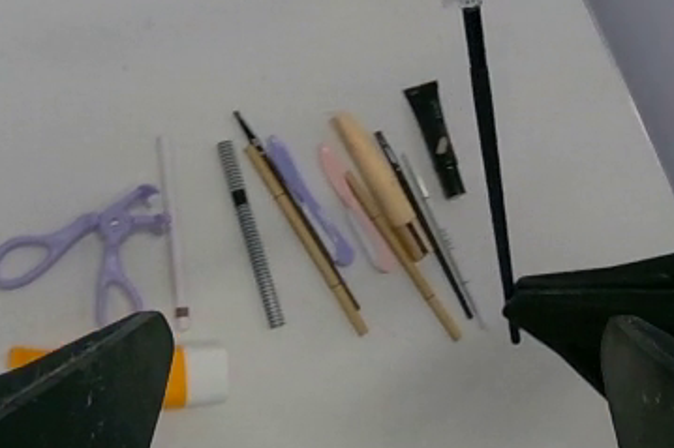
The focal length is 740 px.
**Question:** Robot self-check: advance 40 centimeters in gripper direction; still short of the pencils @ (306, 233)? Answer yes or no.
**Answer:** No

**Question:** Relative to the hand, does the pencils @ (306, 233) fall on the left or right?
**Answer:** Left, I think.

